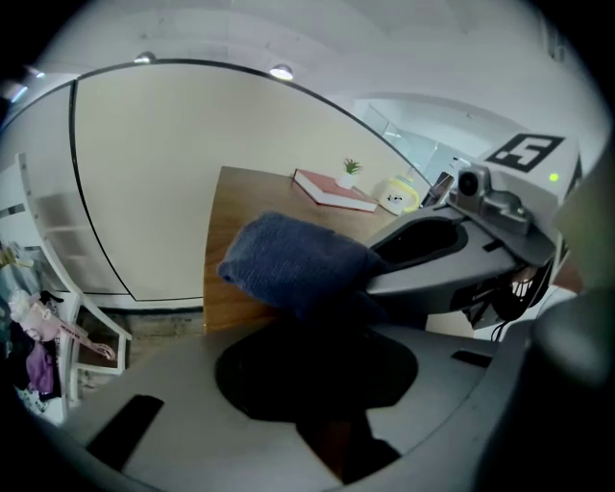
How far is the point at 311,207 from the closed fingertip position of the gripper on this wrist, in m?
0.240

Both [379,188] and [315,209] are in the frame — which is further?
[379,188]

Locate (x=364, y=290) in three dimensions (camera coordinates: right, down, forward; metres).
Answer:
(0.032, 0.028, 0.080)

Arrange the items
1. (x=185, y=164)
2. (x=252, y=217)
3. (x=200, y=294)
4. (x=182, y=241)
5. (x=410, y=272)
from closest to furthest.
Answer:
(x=410, y=272)
(x=252, y=217)
(x=185, y=164)
(x=182, y=241)
(x=200, y=294)

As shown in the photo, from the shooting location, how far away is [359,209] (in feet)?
1.391

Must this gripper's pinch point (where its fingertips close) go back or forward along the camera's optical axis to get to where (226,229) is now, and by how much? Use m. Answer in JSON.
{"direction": "forward", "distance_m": 0.058}

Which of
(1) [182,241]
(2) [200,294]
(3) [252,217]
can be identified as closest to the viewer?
(3) [252,217]

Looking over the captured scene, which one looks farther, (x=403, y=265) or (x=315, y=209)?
(x=315, y=209)

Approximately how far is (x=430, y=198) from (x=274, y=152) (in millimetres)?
1587

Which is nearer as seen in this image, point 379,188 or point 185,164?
point 185,164

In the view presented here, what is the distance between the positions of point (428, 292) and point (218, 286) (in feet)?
0.494

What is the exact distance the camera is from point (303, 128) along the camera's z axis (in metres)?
0.357

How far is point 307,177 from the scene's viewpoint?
380 millimetres

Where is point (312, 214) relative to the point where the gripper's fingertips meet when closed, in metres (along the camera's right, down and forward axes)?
(-0.003, -0.111, 0.172)

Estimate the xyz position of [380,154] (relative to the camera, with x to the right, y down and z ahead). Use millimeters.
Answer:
(298, -384, 525)

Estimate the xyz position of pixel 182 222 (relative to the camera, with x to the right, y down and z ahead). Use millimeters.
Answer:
(-413, -69, 374)

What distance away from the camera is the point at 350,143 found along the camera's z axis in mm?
447

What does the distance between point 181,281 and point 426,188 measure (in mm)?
1599

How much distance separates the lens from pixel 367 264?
8.0 centimetres

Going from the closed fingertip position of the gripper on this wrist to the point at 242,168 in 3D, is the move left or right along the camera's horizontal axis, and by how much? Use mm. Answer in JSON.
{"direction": "left", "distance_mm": 201}

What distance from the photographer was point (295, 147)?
0.389 meters

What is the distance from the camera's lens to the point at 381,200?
617 millimetres

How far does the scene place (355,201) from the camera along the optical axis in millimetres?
394

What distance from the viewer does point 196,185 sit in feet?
1.094

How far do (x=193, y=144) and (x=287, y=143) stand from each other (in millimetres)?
258

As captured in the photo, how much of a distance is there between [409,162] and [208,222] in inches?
39.37

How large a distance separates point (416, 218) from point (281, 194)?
10.58 inches
